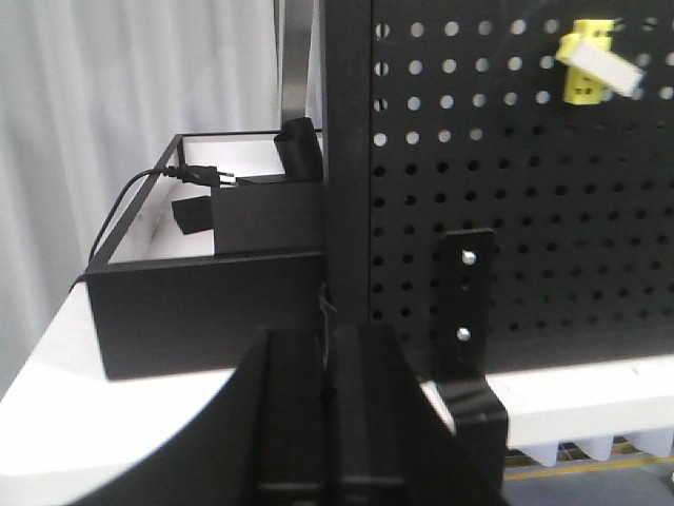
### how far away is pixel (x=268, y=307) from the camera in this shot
Looks like 307 millimetres.

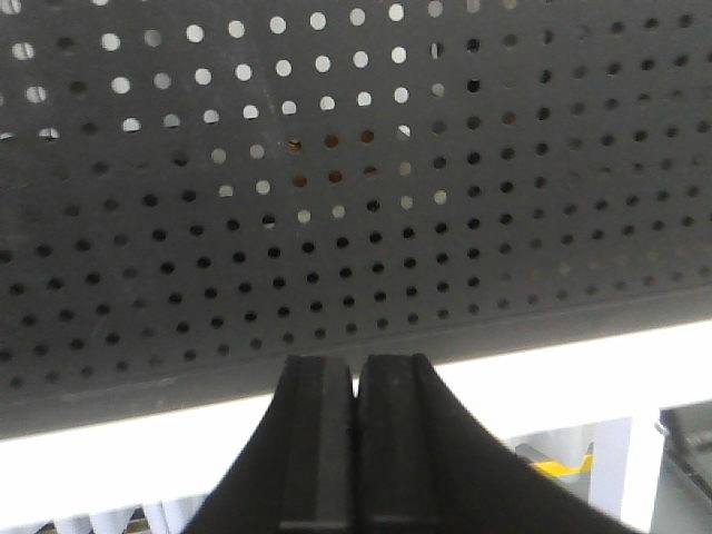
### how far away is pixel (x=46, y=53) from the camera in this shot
Looks like 215 millimetres.

